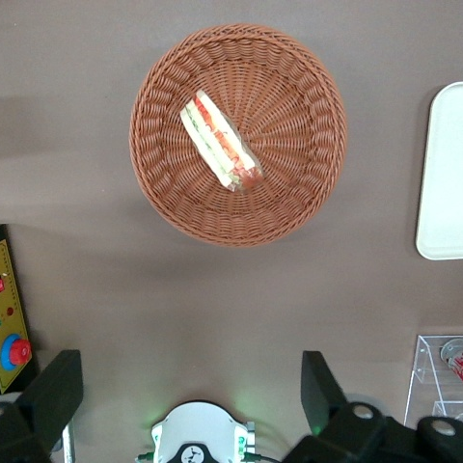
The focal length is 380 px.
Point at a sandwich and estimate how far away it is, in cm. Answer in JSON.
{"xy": [220, 141], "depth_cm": 46.2}
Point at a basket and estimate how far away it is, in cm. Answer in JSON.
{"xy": [297, 193], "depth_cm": 55.4}
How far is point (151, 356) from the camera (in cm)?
69.0
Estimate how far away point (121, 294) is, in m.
0.650
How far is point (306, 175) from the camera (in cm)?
55.0
